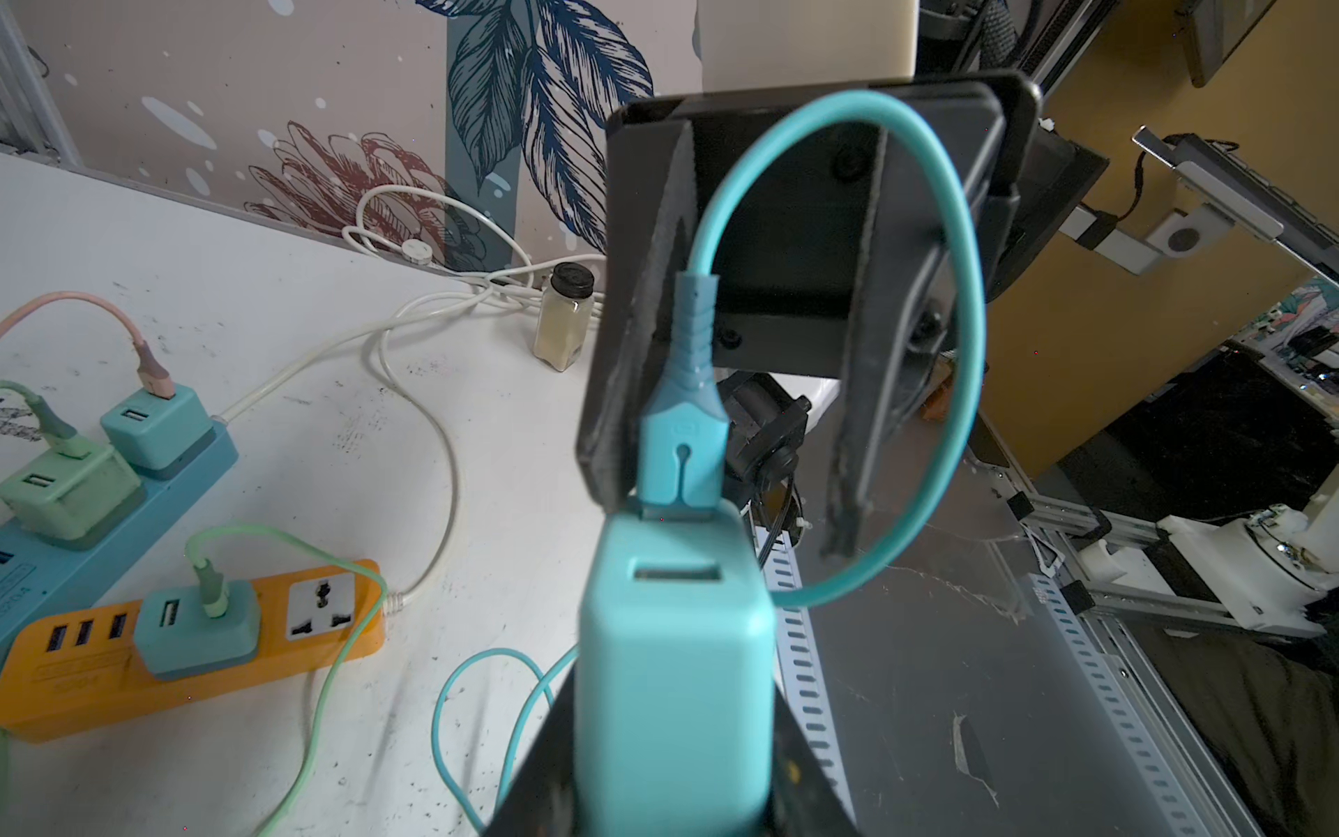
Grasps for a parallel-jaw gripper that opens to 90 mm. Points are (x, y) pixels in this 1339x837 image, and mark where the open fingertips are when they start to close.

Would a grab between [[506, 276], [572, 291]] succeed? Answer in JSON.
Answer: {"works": false, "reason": "finger_hits_object"}

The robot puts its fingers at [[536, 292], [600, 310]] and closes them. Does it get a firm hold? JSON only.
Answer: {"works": true}

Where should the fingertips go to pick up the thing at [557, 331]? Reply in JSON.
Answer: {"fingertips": [[535, 292], [601, 312]]}

